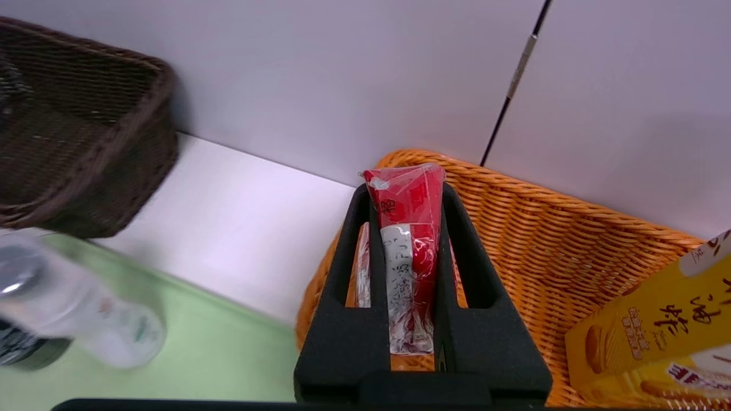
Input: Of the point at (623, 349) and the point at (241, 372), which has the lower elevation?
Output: The point at (241, 372) is lower.
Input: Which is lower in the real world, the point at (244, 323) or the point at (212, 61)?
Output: It's the point at (244, 323).
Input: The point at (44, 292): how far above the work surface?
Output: Its height is 14.1 cm.
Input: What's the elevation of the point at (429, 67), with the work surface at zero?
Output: Its height is 17.1 cm.
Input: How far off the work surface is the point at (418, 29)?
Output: Its height is 19.5 cm.
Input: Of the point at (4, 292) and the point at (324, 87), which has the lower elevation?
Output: The point at (324, 87) is lower.
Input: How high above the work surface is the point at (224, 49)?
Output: Its height is 14.1 cm.
